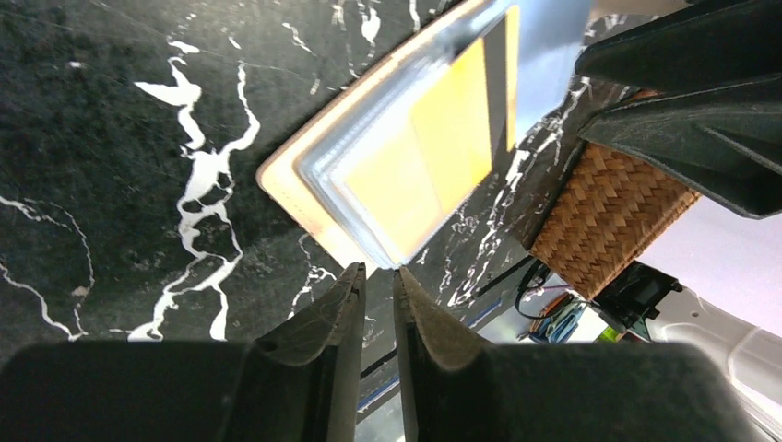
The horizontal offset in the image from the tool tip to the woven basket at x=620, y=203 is 192 mm to the right.
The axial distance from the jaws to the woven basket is 134 mm.
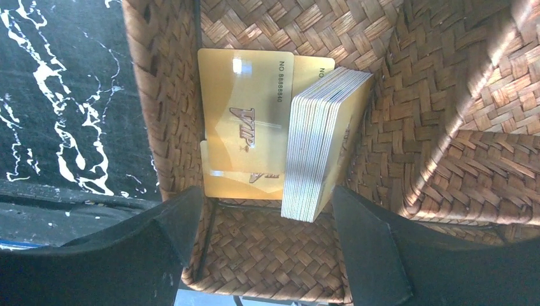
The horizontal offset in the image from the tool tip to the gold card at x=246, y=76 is 5 mm to the left.
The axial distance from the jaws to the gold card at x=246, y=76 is 55 mm.
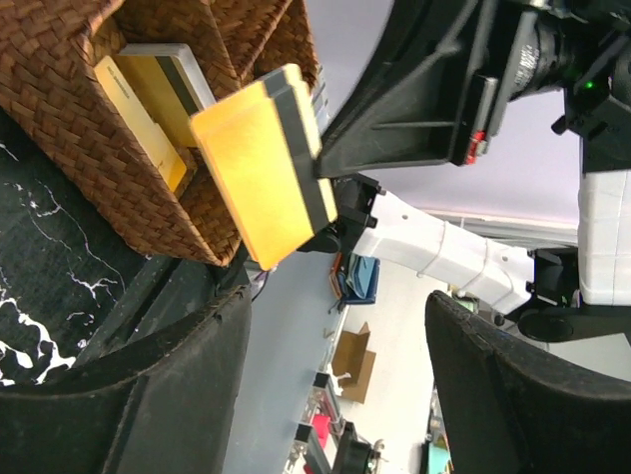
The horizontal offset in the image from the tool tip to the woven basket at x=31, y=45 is 142 mm to the left.
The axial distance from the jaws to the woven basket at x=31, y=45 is 116 mm.
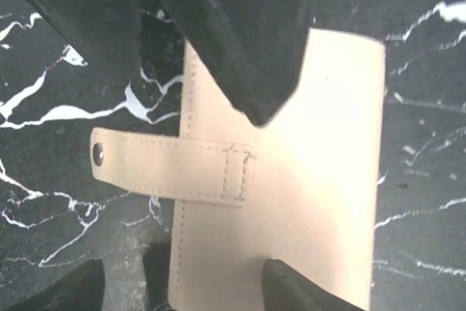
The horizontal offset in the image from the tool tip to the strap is 3 mm to the right.
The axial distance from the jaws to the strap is 30 mm.
